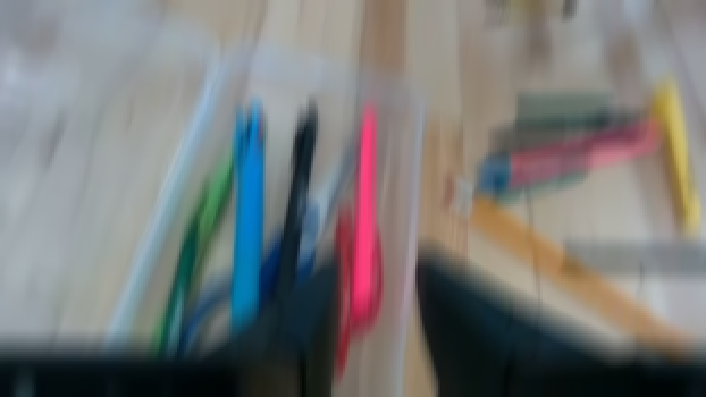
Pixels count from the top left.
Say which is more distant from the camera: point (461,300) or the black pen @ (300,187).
The black pen @ (300,187).

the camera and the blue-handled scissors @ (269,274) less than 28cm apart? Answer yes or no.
Yes.

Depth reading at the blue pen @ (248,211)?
22.0cm.

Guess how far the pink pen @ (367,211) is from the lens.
24.0cm.

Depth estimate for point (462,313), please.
7.4cm.

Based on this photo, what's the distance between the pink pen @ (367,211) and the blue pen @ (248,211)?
6.8cm.

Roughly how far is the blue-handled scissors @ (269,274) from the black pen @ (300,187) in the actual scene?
5.4cm.

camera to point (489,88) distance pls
32.2cm.

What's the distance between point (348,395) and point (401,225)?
10.1cm.

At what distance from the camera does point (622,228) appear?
28.5cm.

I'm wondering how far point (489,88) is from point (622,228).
13.9cm.

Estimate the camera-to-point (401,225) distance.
25.3cm.

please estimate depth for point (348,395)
20.4cm.

